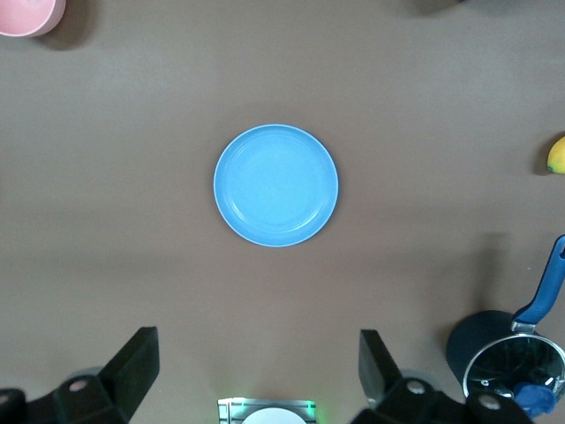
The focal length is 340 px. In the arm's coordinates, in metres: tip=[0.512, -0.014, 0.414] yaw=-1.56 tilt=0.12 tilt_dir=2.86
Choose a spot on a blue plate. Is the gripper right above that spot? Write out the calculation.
Blue plate: pixel (275, 185)
Spot straight below the gripper: (284, 191)
Offset right in the picture ≈ -0.014 m
Offset up in the picture ≈ 0.011 m
Picture right, in the arm's axes = (cos(yaw), sin(yaw)) = (cos(-1.56), sin(-1.56)) = (0.011, -1.000)
Picture up, in the arm's axes = (-sin(yaw), cos(yaw)) = (1.000, 0.011)
Move = offset right × picture right + offset up × picture up = -0.014 × (0.011, -1.000) + 0.011 × (1.000, 0.011) = (0.011, 0.014) m
Target = tip + move = (0.512, -0.014) + (0.011, 0.014) = (0.523, 0.000) m
Distance to move = √(0.011² + 0.014²) = 0.018 m
Lined up (within 0.02 m)? 0.018 < 0.02, so yes
